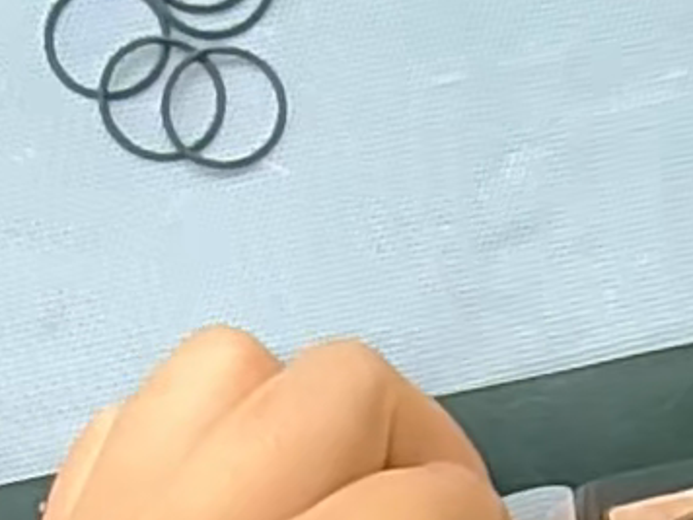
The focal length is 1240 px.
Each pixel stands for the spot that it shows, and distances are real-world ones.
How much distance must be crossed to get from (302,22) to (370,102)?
1.7cm

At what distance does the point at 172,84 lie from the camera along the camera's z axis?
0.693 ft

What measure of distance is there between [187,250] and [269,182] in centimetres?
1.8

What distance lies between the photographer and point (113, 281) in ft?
0.678

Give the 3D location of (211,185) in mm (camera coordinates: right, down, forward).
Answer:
(-22, -12, 208)

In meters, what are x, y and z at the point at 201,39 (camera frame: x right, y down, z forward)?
(-0.024, -0.036, 0.212)

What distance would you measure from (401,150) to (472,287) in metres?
0.026

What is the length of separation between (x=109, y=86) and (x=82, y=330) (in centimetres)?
4.0

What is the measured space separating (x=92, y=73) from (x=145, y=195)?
0.072 feet

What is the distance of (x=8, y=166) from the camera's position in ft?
0.685

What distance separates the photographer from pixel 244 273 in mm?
206

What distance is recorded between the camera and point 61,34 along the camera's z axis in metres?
0.212

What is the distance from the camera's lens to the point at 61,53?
0.211m

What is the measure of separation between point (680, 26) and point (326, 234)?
70 mm

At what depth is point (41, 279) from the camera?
20.6 centimetres

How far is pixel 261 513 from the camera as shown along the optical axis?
0.496 ft

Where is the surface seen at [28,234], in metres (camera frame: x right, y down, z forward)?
(-0.052, -0.004, 0.208)

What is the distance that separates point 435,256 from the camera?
0.681 ft
